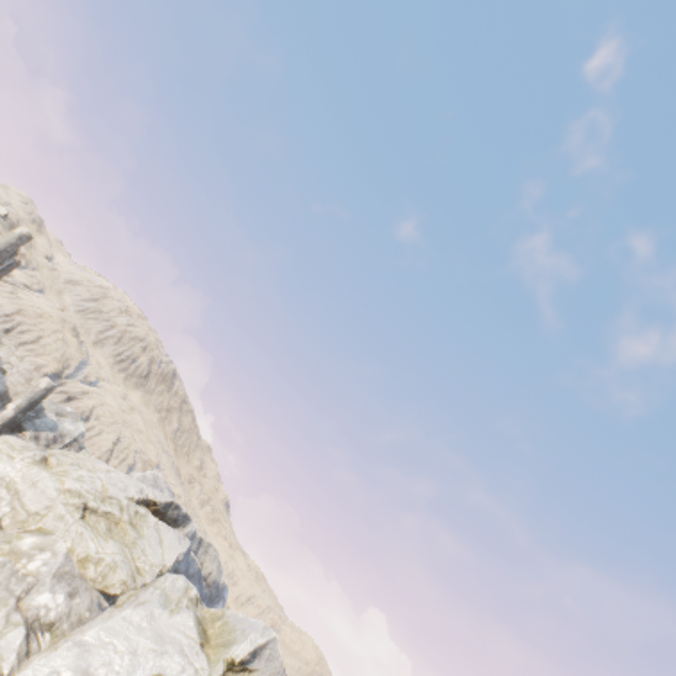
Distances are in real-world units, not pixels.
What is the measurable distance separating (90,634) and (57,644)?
1.20 metres

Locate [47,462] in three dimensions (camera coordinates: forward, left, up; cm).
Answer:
(2911, 1622, -696)

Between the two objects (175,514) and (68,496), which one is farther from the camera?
(175,514)

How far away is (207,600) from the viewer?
130ft

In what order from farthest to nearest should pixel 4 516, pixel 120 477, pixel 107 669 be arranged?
pixel 120 477 → pixel 4 516 → pixel 107 669

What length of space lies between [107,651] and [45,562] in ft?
18.7

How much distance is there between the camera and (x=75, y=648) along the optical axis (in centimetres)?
1878

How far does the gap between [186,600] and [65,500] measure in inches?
336

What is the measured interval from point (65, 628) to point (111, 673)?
316cm

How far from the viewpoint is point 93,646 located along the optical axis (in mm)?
19147

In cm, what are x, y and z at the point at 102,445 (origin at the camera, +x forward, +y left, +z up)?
(6070, 2697, -1227)

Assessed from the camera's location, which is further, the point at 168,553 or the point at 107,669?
the point at 168,553

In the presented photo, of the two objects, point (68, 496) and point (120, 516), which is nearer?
point (68, 496)

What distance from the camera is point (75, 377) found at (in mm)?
70074

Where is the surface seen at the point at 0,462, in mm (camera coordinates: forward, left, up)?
(27601, 18040, -6668)

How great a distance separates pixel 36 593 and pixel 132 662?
205 inches

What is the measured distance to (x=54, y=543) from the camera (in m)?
23.7

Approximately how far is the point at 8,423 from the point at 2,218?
13.2m

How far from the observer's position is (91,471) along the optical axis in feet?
101

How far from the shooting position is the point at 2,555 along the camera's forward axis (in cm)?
2291

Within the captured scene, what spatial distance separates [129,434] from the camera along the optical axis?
6806cm

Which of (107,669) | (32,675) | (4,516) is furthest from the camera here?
(4,516)

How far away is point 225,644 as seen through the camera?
22.1 meters
